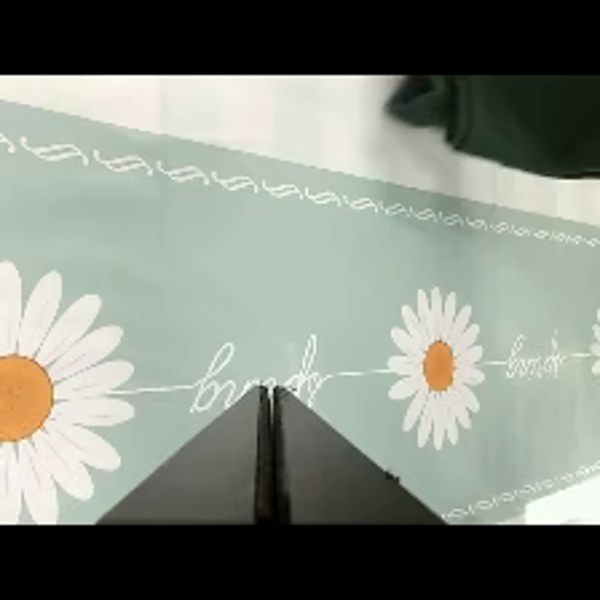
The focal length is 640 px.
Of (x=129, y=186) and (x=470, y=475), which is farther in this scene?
(x=470, y=475)

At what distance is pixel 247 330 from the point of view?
0.36 metres

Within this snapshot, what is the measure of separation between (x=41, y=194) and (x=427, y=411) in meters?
0.30

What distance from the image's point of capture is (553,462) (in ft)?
1.88

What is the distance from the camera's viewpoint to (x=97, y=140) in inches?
12.19

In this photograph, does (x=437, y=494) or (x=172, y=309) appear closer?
(x=172, y=309)

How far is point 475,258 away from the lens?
51.1cm

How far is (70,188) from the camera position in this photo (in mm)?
299

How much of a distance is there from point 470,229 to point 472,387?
12.5cm

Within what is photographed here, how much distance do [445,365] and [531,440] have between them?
13.8 cm

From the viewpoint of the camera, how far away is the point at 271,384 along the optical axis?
0.37 metres

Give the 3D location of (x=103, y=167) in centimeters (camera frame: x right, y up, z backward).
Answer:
(-8.5, 6.9, -31.1)

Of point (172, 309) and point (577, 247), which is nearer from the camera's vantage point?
point (172, 309)

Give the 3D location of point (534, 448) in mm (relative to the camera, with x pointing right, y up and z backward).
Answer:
(219, -119, -554)

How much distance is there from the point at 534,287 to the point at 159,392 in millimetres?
381

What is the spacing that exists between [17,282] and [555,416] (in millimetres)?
484

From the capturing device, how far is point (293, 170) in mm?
390

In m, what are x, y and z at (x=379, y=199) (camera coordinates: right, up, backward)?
(0.068, 0.076, -0.440)

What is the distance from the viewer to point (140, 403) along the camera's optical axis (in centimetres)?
31.7

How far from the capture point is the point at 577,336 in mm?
616

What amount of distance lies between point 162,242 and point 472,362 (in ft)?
0.93
